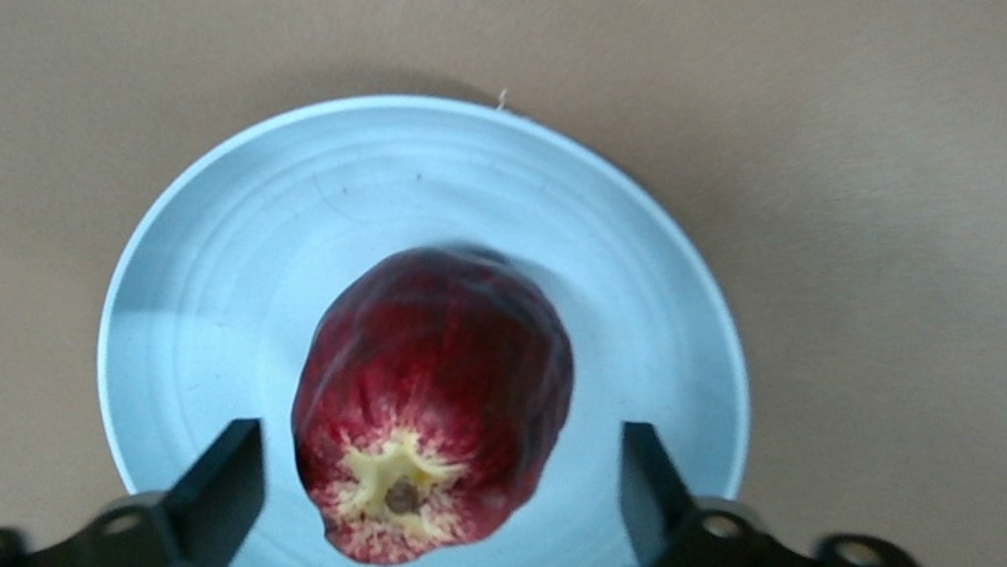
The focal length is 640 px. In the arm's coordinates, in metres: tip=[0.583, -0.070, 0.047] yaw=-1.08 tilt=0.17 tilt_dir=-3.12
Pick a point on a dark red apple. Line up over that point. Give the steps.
Dark red apple: pixel (431, 407)
Where the gripper would land: (442, 462)
Error right in the picture ~ 0.003 m
Error up in the picture ~ 0.030 m
Picture right, in the arm's axes = (cos(yaw), sin(yaw)) = (cos(-1.08), sin(-1.08)) = (0.471, -0.882)
Picture up, in the arm's axes = (-sin(yaw), cos(yaw)) = (0.882, 0.471)
Move = error right * picture right + error up * picture up = 0.003 * (0.471, -0.882) + 0.030 * (0.882, 0.471) = (0.028, 0.011) m
Target = tip + move = (0.583, -0.070) + (0.028, 0.011) = (0.611, -0.059) m
Length of the move = sqrt(0.028**2 + 0.011**2) = 0.030 m
Lined up already (within 0.02 m)? 0.030 >= 0.02, so no
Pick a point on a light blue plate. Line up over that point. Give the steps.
Light blue plate: pixel (239, 257)
Where the gripper would land: (442, 462)
Error right in the picture ~ -0.071 m
Error up in the picture ~ 0.039 m
Picture right, in the arm's axes = (cos(yaw), sin(yaw)) = (cos(-1.08), sin(-1.08)) = (0.471, -0.882)
Picture up, in the arm's axes = (-sin(yaw), cos(yaw)) = (0.882, 0.471)
Move = error right * picture right + error up * picture up = -0.071 * (0.471, -0.882) + 0.039 * (0.882, 0.471) = (0.001, 0.081) m
Target = tip + move = (0.583, -0.070) + (0.001, 0.081) = (0.584, 0.011) m
Length of the move = sqrt(0.001**2 + 0.081**2) = 0.081 m
Lined up already (within 0.02 m)? 0.081 >= 0.02, so no
